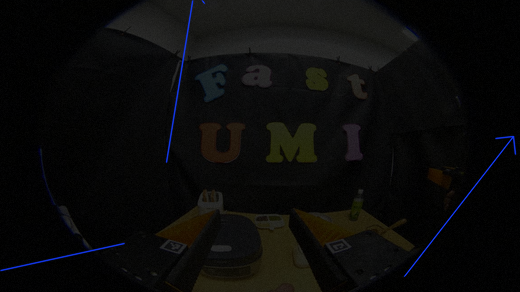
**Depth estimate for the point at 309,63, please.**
0.934 m.

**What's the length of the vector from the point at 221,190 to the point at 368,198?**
1.128 m.

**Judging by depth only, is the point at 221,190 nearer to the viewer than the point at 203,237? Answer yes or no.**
No.

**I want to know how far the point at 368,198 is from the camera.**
0.815 m.

